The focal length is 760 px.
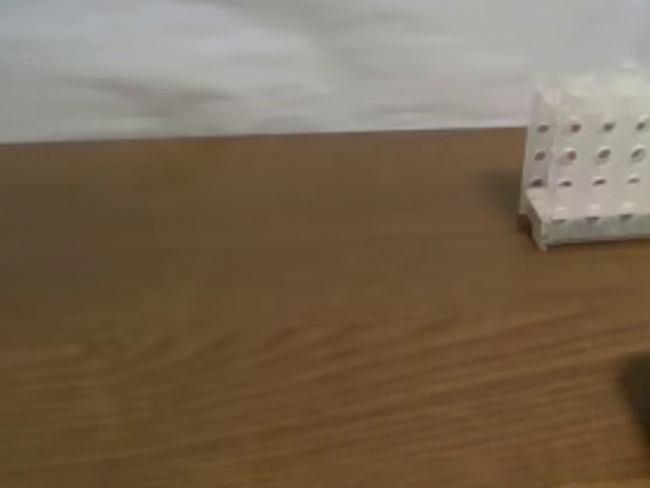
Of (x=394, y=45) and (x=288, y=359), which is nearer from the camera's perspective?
(x=288, y=359)

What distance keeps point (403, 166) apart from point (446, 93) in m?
0.088

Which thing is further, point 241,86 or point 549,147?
point 241,86

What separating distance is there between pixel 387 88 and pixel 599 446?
0.371 m

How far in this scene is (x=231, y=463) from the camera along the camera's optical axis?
32.4 centimetres

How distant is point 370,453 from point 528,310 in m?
0.137

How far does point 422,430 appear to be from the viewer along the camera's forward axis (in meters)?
0.334

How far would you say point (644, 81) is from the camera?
0.456 m

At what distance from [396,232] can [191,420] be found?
0.195 metres

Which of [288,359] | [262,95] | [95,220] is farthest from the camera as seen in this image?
[262,95]

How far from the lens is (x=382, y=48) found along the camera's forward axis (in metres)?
0.597

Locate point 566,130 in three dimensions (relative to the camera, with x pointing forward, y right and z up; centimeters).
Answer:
(43.5, 14.2, 6.6)

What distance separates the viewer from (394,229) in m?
0.491

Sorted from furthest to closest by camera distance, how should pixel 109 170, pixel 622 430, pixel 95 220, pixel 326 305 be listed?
pixel 109 170 → pixel 95 220 → pixel 326 305 → pixel 622 430

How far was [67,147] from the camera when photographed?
2.019 ft

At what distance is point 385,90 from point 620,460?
381 mm

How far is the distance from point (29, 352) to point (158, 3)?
292mm

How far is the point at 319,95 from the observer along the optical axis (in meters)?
0.616

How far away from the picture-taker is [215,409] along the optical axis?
1.163ft

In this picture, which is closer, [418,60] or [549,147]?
[549,147]

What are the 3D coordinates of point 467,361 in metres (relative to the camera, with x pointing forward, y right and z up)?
(0.373, 0.072, -0.059)

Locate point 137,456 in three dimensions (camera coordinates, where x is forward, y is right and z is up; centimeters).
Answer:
(33.2, -7.8, -9.0)

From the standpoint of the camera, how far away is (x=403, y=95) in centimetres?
61.7
